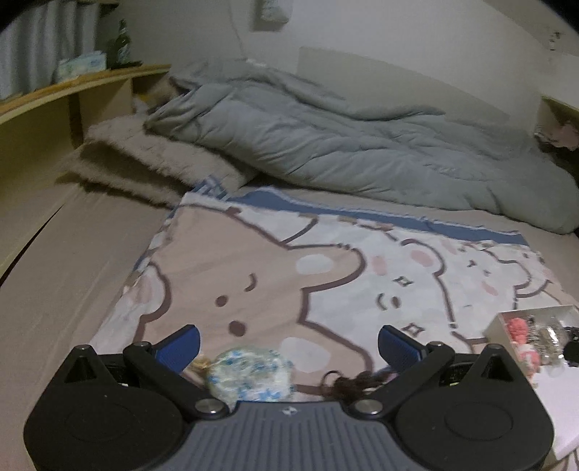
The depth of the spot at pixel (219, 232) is 46.0 cm.
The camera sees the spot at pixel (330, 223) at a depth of 52.3 cm.
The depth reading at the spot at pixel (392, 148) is 74.6 cm.
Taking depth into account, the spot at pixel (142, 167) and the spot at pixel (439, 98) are 126.9 cm apart.
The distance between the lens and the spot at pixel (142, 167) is 53.0 cm.
